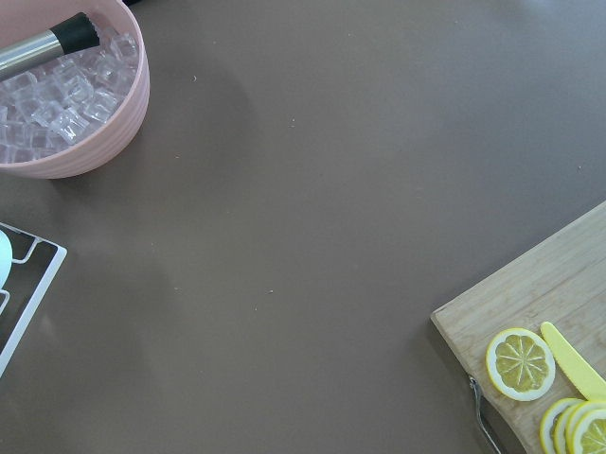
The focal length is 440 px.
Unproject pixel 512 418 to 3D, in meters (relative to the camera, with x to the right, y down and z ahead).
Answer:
(0.173, 0.156, 0.363)

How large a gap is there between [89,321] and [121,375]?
61mm

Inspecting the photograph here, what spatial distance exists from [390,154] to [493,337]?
7.90 inches

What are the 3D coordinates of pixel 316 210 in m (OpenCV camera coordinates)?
(0.013, -0.019, 0.438)

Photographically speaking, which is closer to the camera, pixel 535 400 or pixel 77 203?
pixel 535 400

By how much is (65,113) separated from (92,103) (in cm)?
2.7

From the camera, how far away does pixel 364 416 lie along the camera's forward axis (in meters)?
0.38

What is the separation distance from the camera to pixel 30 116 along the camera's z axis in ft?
1.32

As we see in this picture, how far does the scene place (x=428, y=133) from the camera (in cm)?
46.2

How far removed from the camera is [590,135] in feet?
1.50

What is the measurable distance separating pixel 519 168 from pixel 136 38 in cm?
39.2

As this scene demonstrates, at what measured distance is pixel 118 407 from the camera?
0.39 meters

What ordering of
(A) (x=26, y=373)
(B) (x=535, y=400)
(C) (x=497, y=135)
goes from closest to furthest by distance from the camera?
(B) (x=535, y=400), (A) (x=26, y=373), (C) (x=497, y=135)

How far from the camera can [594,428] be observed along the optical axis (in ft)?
1.15

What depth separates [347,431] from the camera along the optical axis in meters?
0.38

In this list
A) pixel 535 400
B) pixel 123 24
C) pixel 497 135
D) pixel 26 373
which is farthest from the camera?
pixel 497 135

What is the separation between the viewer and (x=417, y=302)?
1.341 ft

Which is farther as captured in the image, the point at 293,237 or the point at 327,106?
the point at 327,106

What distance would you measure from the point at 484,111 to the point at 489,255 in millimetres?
160

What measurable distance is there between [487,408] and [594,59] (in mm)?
397

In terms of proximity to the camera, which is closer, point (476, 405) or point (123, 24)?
point (476, 405)

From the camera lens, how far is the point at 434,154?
0.46m

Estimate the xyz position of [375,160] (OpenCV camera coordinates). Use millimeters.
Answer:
(74, -71, 453)
